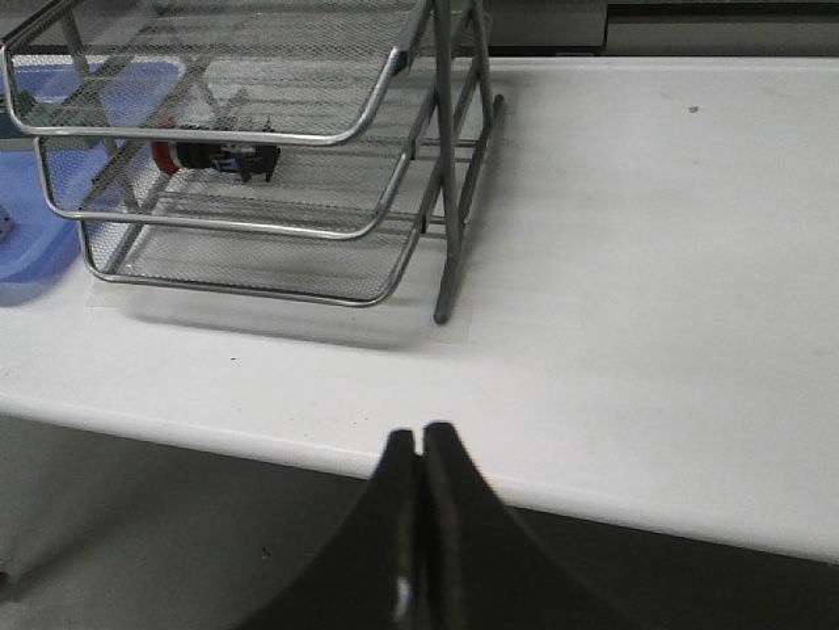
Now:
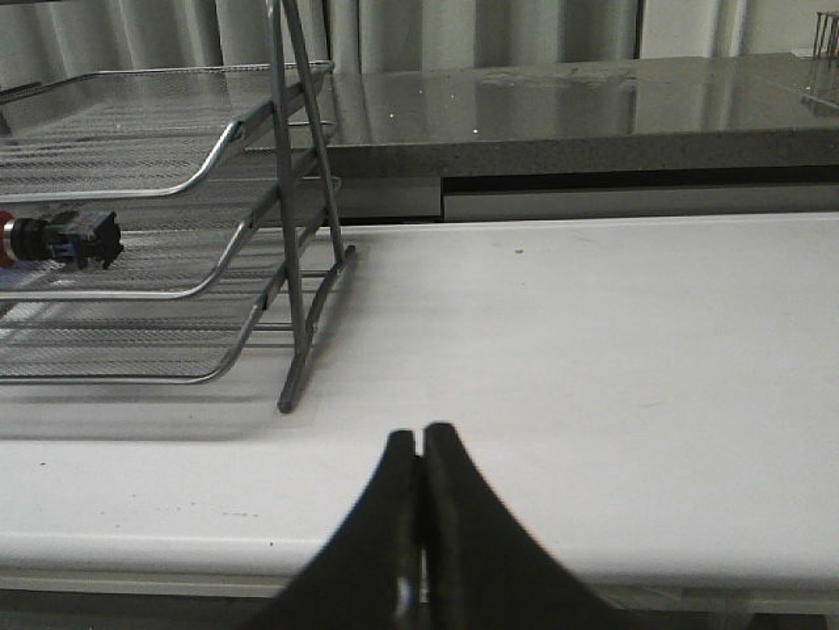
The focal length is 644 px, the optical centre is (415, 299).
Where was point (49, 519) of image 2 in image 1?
[248, 419]
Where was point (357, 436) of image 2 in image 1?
[510, 360]
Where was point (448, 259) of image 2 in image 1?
[609, 117]
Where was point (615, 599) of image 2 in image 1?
[752, 559]
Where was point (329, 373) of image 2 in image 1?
[481, 277]
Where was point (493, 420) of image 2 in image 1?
[649, 355]
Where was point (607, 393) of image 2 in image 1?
[778, 331]
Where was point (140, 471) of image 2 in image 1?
[317, 378]
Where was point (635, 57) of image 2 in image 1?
out of view
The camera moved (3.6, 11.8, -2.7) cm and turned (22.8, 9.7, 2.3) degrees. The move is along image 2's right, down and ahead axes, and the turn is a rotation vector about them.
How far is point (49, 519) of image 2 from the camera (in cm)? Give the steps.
In image 1: (248, 419)
Lens distortion: small
Without the rotation = (248, 419) rotated by (-22.8, -9.7, -2.3) degrees = (91, 756)
Shift in y = 756 − 519 = 237 px
Pixels from centre = 756 − 299 = 457 px
Depth = (focal length × move down − pixels from centre × move ahead) / shift = (644 × 11.8 − 457 × (-2.7)) / 237 = (7599.2 − (-1233.9)) / 237 = 8833.1 / 237 = 37.3 cm
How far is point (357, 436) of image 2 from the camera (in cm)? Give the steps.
In image 1: (510, 360)
Lens distortion: small
Without the rotation = (510, 360) rotated by (-22.8, -9.7, -2.3) degrees = (412, 640)
Shift in y = 640 − 436 = 204 px
Pixels from centre = 640 − 299 = 341 px
Depth = (focal length × move down − pixels from centre × move ahead) / shift = (644 × 11.8 − 341 × (-2.7)) / 204 = (7599.2 − (-920.7)) / 204 = 8519.9 / 204 = 41.8 cm
